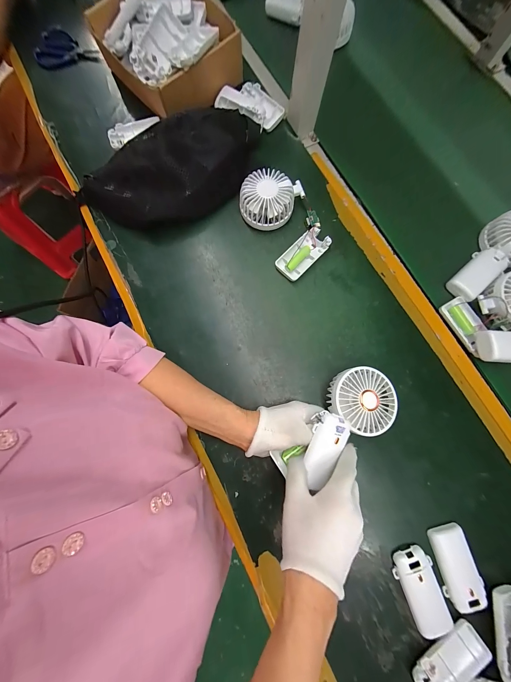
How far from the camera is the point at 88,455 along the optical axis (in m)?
0.20

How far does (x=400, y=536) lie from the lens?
331 millimetres

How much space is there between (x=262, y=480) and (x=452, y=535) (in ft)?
0.83

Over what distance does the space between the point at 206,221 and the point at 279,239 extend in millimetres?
128

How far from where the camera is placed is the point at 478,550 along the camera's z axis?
0.33 m

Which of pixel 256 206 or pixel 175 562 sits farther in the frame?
pixel 256 206

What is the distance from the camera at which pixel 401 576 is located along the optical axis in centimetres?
31.3

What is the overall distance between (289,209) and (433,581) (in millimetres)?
555

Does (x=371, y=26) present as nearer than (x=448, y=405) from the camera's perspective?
No

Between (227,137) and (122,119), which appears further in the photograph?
(122,119)

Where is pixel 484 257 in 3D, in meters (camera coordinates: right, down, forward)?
(0.367, -0.133, 0.389)

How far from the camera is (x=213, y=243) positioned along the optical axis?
1.328ft

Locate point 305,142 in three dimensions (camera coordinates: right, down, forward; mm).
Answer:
(92, -367, 449)

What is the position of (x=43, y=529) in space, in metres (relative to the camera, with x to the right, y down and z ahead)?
(-0.136, 0.121, 0.156)

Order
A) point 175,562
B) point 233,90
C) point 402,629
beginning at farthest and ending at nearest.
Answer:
1. point 233,90
2. point 402,629
3. point 175,562

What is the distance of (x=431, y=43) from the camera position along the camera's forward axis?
0.52 meters

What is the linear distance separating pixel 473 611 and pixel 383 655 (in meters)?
0.12

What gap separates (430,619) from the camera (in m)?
0.30

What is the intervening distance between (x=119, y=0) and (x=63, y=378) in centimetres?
65.1

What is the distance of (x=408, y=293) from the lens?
39.4cm

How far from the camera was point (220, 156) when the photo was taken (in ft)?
1.26

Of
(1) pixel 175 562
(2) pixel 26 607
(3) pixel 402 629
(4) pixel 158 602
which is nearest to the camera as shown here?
(2) pixel 26 607

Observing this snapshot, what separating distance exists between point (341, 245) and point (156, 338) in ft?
1.11
